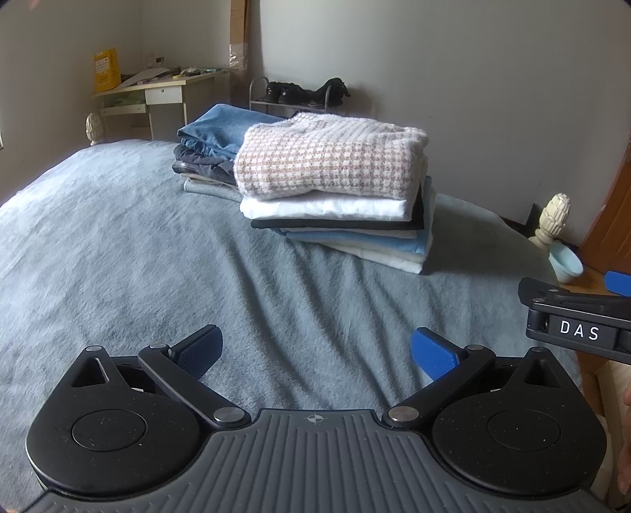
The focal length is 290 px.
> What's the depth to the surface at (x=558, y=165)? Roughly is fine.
2.2 m
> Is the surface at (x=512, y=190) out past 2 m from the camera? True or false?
true
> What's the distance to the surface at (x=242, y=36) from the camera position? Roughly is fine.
2.2 m
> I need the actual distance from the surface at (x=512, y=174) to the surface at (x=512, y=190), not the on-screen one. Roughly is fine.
0.2 m
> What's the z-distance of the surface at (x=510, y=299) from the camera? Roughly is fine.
0.5 m
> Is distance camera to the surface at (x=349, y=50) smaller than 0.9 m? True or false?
false
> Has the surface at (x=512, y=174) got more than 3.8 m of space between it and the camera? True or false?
false
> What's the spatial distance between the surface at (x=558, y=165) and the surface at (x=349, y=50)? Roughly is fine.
2.4 m
